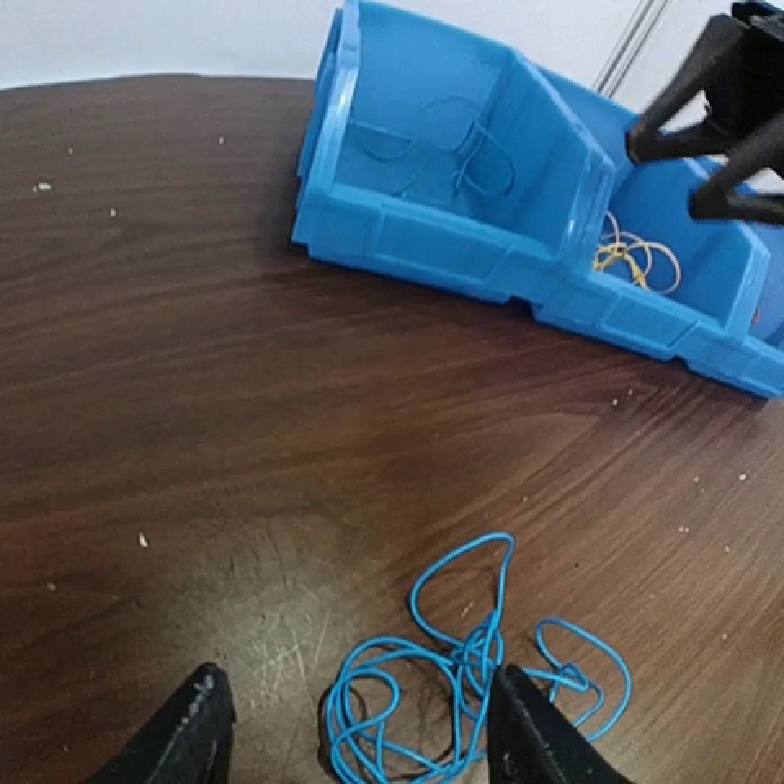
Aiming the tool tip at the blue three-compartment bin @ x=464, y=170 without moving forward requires 88 millimeters right and 93 millimeters up.
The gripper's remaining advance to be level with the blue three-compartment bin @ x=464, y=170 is 410 millimeters.
